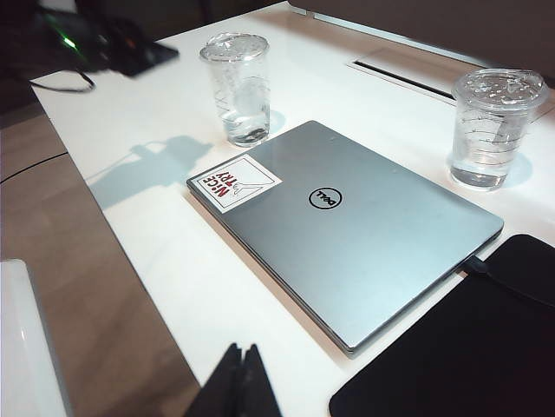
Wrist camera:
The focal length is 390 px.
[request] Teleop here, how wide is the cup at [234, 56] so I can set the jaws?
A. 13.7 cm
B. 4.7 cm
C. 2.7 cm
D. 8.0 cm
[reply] D
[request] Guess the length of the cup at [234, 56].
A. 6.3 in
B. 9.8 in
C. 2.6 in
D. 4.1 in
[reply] A
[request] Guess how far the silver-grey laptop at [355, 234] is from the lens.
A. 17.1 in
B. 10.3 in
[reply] A
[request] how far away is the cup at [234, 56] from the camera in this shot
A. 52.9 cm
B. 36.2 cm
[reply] A
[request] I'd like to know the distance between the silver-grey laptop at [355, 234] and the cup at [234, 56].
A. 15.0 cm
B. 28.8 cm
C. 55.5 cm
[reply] B
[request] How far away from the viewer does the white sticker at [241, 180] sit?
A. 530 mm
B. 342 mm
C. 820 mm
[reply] A
